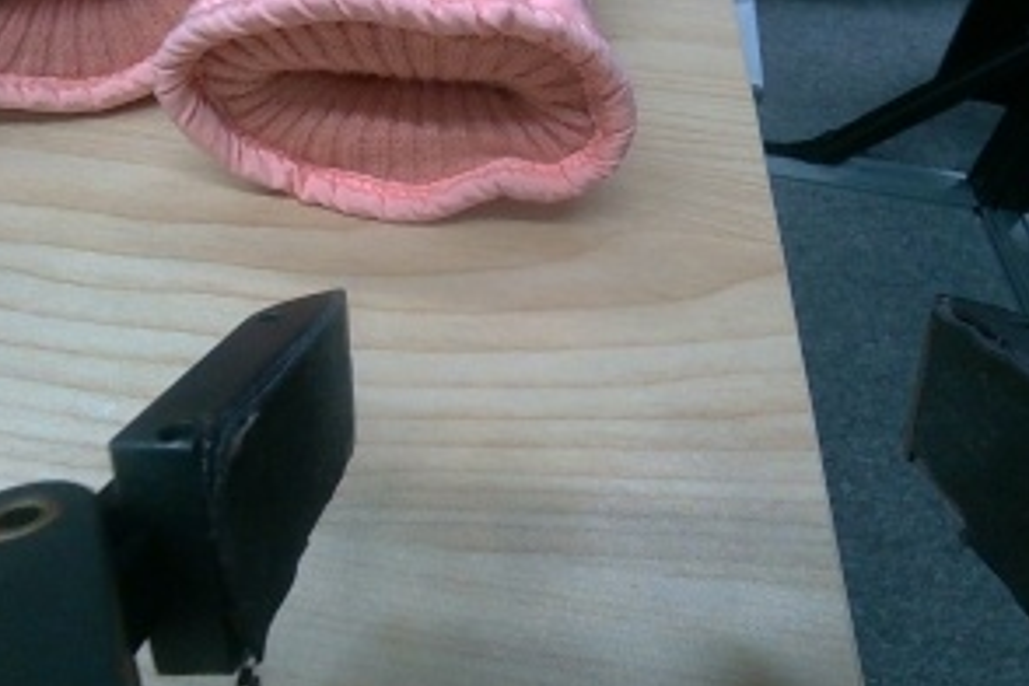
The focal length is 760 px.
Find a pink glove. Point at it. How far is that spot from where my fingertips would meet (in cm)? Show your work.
Where the fingertips would meet: pixel (615, 348), depth: about 11.2 cm
Pink glove: pixel (393, 82), depth: about 16.4 cm
Ahead = object depth - fingertip depth = 16.4 - 11.2 = 5.2 cm
Right of the fingertips: about -4.4 cm
Down from the fingertips: about -5.4 cm
Straight-line distance = sqrt(ahead^2 + right^2 + down^2) = sqrt(5.2^2 + (-4.4)^2 + (-5.4)^2) = 8.7 cm
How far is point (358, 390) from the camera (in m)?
0.14
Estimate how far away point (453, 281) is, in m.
0.17
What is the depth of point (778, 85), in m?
1.41
